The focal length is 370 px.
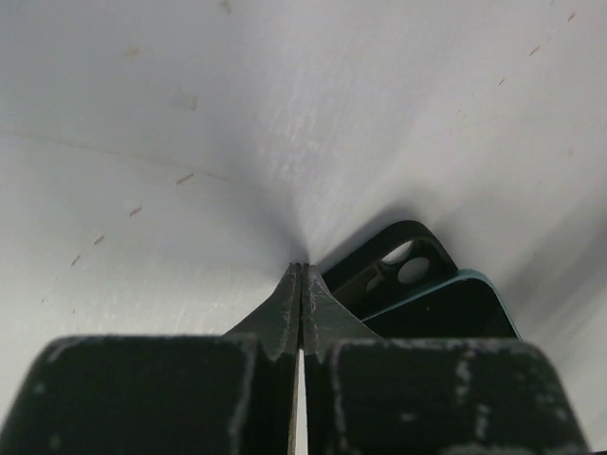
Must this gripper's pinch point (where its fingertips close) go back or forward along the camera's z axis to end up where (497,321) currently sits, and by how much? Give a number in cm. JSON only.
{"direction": "forward", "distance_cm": 4.0}

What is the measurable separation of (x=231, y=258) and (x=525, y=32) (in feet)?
0.423

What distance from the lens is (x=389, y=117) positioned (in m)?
0.126

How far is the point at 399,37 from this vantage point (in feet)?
0.370

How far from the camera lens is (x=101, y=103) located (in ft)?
0.326

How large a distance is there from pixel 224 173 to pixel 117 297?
0.061 m

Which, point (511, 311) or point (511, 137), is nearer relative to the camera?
point (511, 137)

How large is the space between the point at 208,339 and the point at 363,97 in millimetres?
104

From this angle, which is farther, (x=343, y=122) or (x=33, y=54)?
(x=343, y=122)

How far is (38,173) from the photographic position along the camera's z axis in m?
0.104

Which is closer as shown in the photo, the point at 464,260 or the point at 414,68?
the point at 414,68

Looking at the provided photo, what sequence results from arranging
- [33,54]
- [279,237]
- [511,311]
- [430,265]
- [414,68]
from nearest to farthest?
[33,54], [414,68], [279,237], [430,265], [511,311]

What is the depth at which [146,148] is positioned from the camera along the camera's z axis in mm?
109

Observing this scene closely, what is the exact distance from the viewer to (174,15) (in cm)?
9.3

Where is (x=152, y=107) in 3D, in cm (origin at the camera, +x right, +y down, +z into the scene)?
(-4.2, -3.3, 10.4)

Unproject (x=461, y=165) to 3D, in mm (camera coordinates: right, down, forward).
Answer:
(63, -25, 147)

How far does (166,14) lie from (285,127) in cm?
4.4

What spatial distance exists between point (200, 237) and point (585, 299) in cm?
24.5

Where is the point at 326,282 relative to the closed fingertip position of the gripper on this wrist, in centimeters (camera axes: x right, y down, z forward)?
(1.1, 0.5, 0.5)

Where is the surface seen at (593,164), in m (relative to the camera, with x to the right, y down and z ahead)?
(0.134, -0.029, 0.169)

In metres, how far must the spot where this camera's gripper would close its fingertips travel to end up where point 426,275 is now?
0.060

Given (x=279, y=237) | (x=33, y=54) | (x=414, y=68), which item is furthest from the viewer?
(x=279, y=237)

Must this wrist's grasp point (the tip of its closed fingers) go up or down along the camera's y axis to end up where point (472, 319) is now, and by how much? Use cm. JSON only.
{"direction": "down", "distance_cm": 2.9}

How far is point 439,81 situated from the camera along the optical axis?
0.125 metres

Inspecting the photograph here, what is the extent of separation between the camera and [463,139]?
140 mm

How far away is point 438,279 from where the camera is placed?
6.69 inches

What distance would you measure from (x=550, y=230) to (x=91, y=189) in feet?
0.670
